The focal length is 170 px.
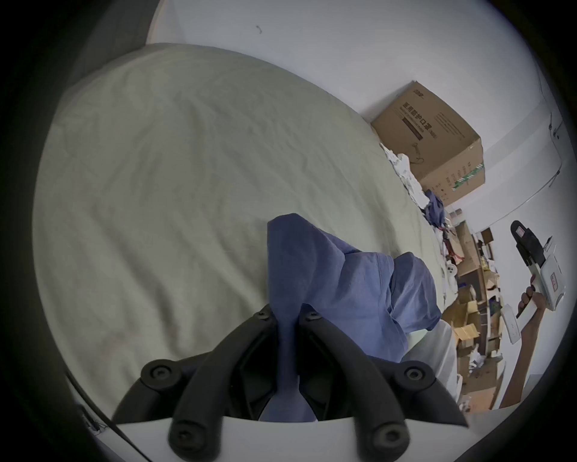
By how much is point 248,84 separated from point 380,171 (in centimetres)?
49.6

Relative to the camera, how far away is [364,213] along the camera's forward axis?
1.068 feet

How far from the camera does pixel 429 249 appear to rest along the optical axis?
1.705ft

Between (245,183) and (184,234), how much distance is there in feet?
0.329

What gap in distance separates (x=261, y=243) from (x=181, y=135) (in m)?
0.193

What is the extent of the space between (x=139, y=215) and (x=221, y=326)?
0.440ft

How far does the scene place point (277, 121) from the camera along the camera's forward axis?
12.31 inches

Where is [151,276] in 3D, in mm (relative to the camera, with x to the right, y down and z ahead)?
(-122, 40, 116)

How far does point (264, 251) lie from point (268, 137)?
208 millimetres

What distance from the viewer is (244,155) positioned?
0.746 feet

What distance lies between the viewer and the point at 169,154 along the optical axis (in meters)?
0.167

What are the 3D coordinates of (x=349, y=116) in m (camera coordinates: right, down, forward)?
(0.307, -0.579, 0.696)

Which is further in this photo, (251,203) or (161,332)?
(251,203)

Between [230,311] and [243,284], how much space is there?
0.030 m

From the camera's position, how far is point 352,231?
0.280 meters

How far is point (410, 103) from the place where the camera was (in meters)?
0.667

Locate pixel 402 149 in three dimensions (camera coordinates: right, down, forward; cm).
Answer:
(64.4, -46.4, 75.4)

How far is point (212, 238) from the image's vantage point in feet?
0.526

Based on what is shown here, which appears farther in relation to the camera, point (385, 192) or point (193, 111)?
point (385, 192)

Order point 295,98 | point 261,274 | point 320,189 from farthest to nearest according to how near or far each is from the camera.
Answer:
point 295,98 → point 320,189 → point 261,274

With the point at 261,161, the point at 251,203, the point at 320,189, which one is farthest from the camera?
the point at 320,189

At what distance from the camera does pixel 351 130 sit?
56.2 cm
